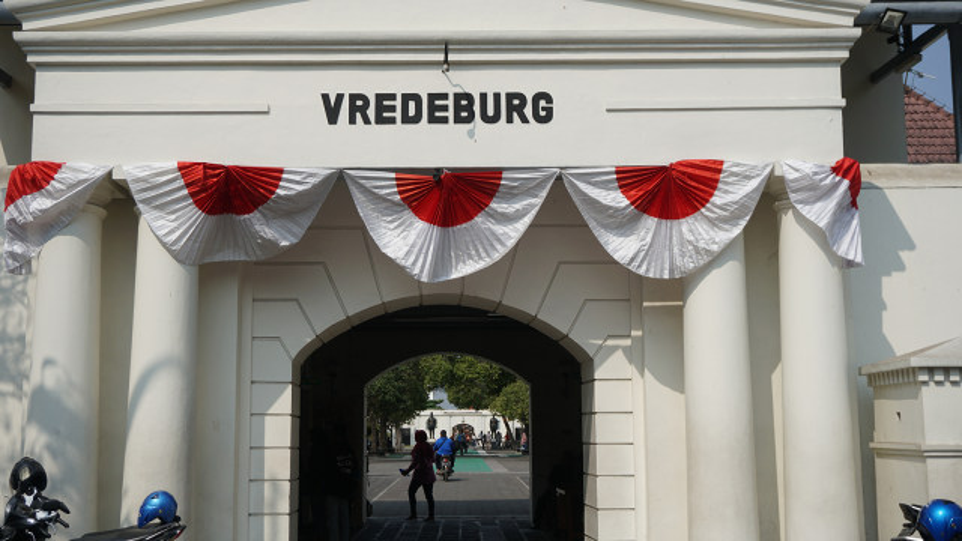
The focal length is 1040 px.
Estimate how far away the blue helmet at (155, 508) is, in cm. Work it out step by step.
Endpoints: (139, 508), (178, 508)
Actual size ≈ 30.7 cm
Apparent size = 178 − 139 = 39 px
Depth = focal length × actual size ÷ apparent size = 1040 × 30.7 ÷ 39 = 818.7 cm
